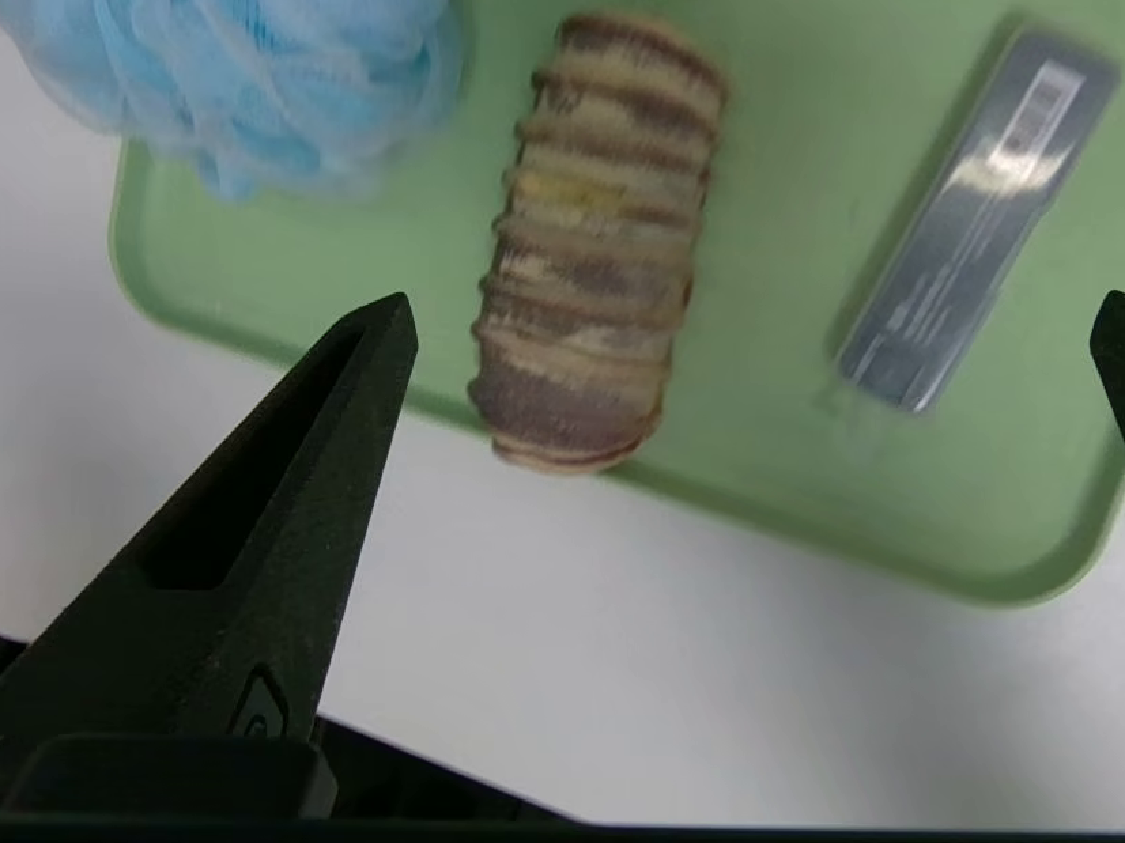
What gripper opening do I need for the grey case at (982, 218) (metres)? Tell me briefly.
For the grey case at (982, 218), the width is 0.034 meters.
Estimate the physical length of the grey case at (982, 218) from the picture. Use metres. Tell me briefly.
The maximum extent of the grey case at (982, 218) is roughly 0.126 meters.
What's the distance to the grey case at (982, 218) from the camera position (metres)? Tell me briefly.
The grey case at (982, 218) has a depth from the camera of 0.277 meters.
